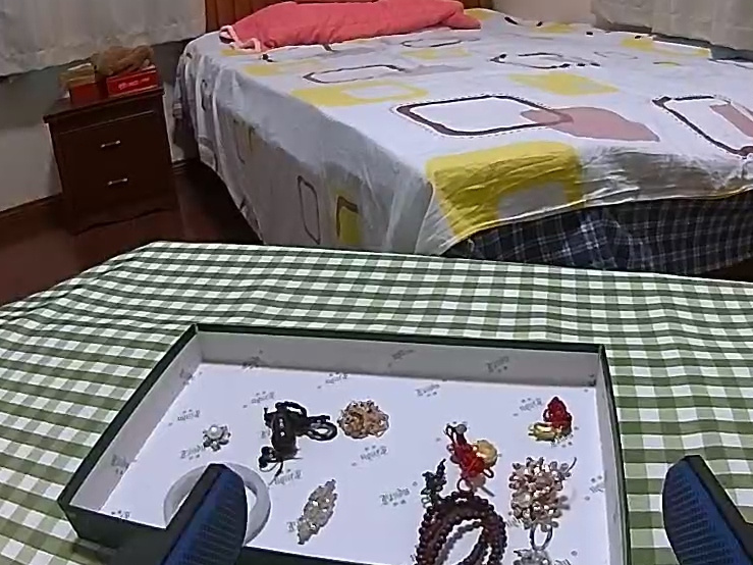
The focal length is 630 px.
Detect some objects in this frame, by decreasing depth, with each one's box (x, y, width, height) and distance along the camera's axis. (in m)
1. wooden nightstand: [45, 90, 132, 142]; 1.989 m
2. black cord jewelry: [259, 402, 79, 70]; 0.429 m
3. red pendant: [448, 427, 40, 55]; 0.392 m
4. silver brooch: [291, 480, 46, 65]; 0.357 m
5. white bangle: [163, 463, 108, 81]; 0.351 m

